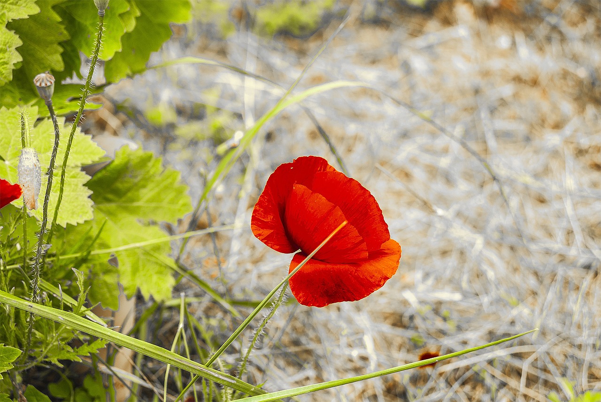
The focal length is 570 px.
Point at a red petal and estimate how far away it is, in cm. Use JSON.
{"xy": [342, 277], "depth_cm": 21.1}
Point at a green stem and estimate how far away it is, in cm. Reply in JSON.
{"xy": [44, 222], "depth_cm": 21.0}
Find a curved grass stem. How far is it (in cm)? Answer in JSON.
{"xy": [257, 311], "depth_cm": 21.3}
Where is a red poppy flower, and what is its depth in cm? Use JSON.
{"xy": [313, 220], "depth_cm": 21.1}
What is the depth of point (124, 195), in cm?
31.5
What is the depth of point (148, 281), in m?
0.305
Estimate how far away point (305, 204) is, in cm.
21.2
